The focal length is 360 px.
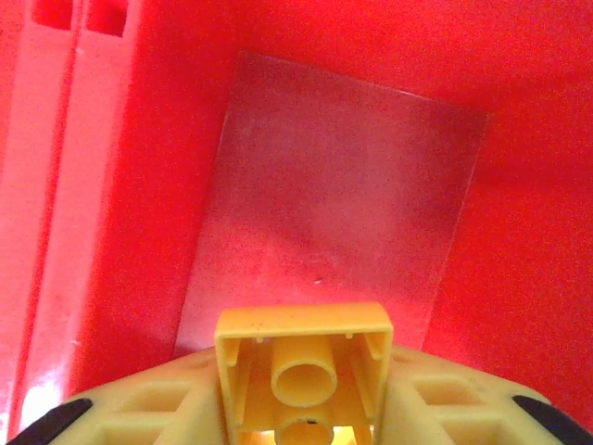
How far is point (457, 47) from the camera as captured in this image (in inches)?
3.63

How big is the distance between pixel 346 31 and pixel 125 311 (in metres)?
0.091

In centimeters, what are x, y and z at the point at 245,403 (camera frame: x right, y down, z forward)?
(-1.1, 3.9, 7.8)

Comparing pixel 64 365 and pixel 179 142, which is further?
pixel 179 142

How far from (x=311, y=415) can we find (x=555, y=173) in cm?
8.8

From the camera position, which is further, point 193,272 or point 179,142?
point 193,272

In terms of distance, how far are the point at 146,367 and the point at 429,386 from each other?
0.276 feet

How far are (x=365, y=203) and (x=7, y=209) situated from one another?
0.358 ft

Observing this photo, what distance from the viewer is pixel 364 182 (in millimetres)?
139

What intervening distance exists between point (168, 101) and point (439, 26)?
0.065 m

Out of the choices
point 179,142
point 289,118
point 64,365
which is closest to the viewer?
point 64,365

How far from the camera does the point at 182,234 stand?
11.7 centimetres

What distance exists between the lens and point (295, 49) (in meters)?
0.120

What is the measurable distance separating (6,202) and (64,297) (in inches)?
0.75

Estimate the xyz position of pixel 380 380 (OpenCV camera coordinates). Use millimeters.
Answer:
(16, 31, 71)

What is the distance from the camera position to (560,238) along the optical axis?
0.089 m

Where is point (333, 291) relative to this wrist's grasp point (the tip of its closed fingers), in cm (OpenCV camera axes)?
(1.3, -0.8, 5.0)

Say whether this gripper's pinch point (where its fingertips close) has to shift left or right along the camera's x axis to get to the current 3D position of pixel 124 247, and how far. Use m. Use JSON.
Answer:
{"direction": "left", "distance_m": 0.037}

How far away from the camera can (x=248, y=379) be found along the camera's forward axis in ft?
0.269

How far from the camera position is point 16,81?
60 millimetres

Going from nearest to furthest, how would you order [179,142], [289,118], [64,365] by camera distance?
[64,365] < [179,142] < [289,118]

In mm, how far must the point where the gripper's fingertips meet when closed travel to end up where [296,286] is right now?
51

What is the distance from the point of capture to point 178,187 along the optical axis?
101mm

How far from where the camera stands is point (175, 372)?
74 millimetres

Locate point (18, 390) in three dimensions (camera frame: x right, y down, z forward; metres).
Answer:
(-0.051, 0.031, 0.065)

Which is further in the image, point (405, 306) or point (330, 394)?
point (405, 306)

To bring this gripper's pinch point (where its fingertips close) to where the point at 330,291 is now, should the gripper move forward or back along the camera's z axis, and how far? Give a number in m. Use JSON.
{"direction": "forward", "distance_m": 0.050}
